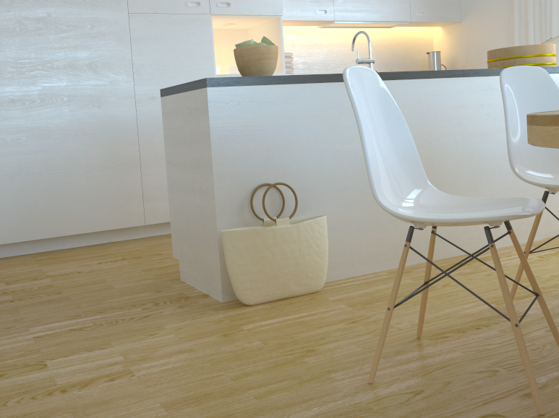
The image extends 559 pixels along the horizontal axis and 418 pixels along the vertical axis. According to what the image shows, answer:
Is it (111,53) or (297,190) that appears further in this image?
(111,53)

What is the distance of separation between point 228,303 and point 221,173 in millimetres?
548

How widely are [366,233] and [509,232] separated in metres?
1.21

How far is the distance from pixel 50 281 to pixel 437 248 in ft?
6.55

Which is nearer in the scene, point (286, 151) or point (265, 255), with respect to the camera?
point (265, 255)

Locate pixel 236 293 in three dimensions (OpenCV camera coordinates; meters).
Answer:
(-0.18, 0.35, 2.64)

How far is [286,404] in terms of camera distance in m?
1.74

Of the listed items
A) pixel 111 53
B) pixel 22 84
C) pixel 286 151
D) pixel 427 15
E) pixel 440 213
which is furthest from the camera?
pixel 427 15

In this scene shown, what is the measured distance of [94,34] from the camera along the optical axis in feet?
13.5

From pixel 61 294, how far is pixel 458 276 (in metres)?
1.84

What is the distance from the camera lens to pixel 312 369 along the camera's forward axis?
196 centimetres

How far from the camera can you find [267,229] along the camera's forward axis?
264cm

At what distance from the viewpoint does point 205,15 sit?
4465 millimetres

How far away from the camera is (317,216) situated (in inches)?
113

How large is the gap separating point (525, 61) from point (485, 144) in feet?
2.18

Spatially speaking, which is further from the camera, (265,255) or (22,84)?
(22,84)

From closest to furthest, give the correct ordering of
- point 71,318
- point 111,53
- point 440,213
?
point 440,213 → point 71,318 → point 111,53

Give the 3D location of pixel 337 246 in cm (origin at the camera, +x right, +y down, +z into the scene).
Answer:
(27, 17, 299)

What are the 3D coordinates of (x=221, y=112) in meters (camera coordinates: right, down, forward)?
(-0.24, -0.41, 2.65)

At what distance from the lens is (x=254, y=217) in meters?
2.77

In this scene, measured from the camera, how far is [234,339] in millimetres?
2263

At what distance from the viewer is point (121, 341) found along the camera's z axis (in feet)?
7.58

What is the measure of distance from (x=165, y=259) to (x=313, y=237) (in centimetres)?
124
